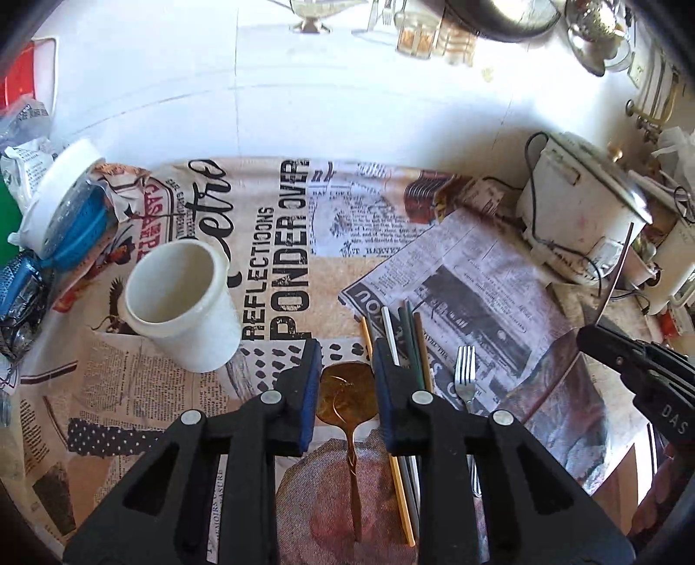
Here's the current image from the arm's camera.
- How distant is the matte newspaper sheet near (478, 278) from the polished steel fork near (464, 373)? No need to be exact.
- around 6 inches
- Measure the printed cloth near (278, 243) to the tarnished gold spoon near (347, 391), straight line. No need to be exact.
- around 10 inches
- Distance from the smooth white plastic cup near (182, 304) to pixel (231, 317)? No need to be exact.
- around 2 inches
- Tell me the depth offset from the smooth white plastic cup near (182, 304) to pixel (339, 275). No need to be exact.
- around 4 inches
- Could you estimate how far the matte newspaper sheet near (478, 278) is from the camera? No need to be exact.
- around 13 inches
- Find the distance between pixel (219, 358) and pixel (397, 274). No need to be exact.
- around 9 inches
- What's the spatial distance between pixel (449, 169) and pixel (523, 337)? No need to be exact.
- around 12 inches
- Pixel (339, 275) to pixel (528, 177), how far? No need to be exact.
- around 19 inches
